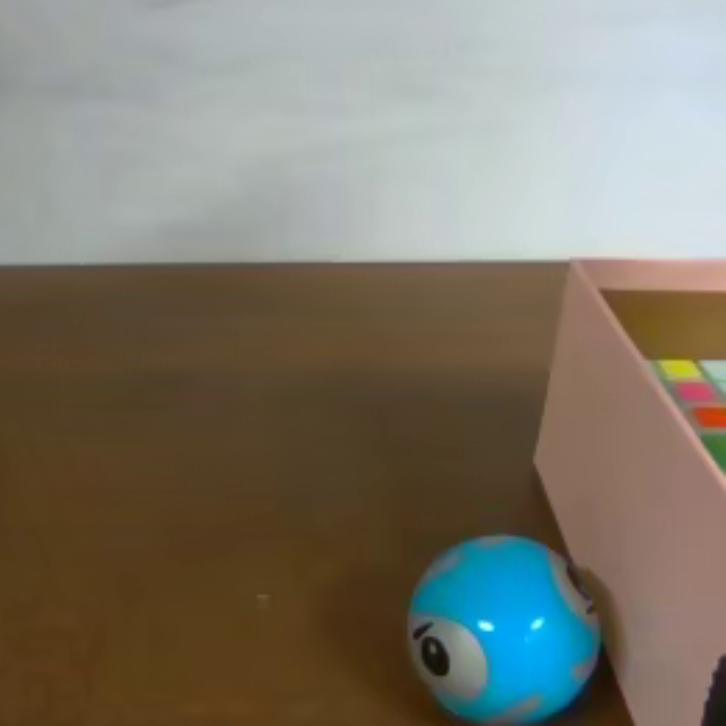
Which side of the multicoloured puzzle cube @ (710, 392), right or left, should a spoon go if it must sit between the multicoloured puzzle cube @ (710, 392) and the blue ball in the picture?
Left.
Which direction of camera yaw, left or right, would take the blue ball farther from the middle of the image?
Left.
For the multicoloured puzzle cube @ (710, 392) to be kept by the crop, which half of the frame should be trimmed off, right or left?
Left.
